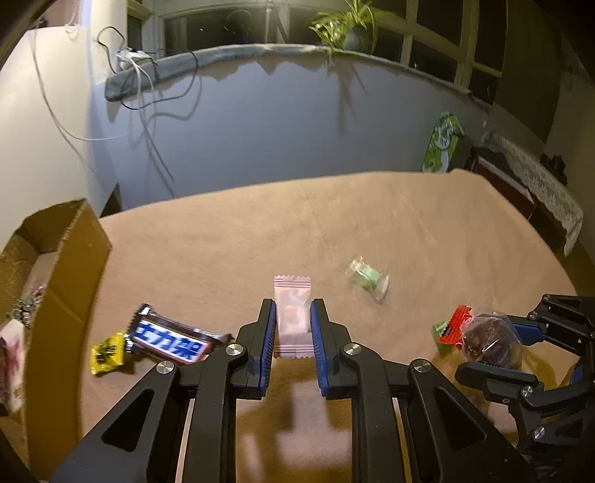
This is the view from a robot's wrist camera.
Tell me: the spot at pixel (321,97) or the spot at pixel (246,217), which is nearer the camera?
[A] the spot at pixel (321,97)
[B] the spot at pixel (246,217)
[B] the spot at pixel (246,217)
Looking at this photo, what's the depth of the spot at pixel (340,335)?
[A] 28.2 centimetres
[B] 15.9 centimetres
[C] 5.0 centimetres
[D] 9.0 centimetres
[D] 9.0 centimetres
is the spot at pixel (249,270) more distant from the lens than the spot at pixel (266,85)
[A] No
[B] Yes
[A] No
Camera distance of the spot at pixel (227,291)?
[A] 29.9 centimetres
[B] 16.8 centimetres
[B] 16.8 centimetres
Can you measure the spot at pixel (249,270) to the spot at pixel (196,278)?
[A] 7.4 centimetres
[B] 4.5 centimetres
[B] 4.5 centimetres
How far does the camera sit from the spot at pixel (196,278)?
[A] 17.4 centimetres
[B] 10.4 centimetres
[A] 17.4 centimetres
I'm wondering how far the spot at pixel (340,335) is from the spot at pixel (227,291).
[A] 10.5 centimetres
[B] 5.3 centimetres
[A] 10.5 centimetres
